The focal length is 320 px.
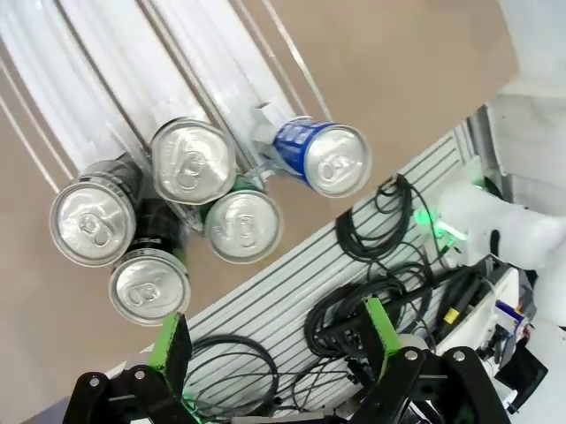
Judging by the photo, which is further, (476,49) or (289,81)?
(476,49)

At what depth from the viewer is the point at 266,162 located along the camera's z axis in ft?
1.098

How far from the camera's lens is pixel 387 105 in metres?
0.376

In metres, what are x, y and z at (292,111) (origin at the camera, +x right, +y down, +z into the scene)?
(0.010, -0.112, 0.333)

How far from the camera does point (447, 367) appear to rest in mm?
92

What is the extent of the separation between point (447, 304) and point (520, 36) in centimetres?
135.5

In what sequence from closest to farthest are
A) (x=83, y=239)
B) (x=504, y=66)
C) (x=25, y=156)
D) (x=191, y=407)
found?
(x=83, y=239) → (x=25, y=156) → (x=504, y=66) → (x=191, y=407)

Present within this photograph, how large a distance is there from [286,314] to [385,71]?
0.462 meters

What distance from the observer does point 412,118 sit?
394 millimetres

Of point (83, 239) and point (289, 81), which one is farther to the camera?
point (289, 81)

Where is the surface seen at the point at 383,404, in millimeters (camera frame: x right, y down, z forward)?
(28, 53, 77)

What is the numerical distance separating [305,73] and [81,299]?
36.4 centimetres

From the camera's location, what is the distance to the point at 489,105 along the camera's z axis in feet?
4.973

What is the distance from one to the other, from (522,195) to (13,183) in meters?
2.400

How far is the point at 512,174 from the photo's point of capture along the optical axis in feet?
5.528

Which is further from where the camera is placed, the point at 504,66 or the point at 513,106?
the point at 513,106

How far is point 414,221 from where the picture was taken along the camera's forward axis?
2.093ft

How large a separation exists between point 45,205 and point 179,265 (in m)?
0.205

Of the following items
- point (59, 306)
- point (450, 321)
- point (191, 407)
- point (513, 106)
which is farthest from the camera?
point (513, 106)

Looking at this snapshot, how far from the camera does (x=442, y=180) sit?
631 millimetres

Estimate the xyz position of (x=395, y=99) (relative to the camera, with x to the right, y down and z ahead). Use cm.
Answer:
(14.5, -15.0, 37.7)

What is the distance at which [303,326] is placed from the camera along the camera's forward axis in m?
0.624

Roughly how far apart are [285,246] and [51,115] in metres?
0.300
